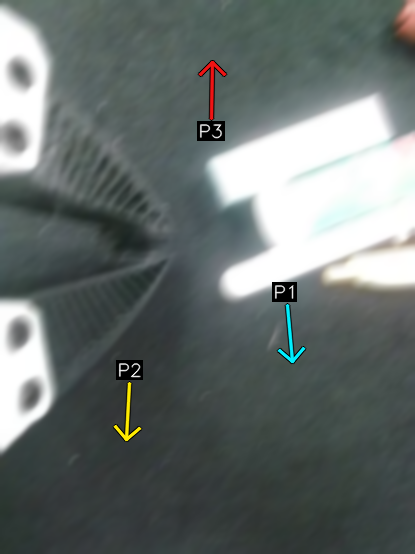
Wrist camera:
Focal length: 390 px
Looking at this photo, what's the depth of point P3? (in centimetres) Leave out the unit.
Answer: 16.0
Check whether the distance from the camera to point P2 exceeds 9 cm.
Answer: Yes.
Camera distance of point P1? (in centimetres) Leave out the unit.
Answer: 16.5
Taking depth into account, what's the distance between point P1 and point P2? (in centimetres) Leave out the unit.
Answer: 7.5
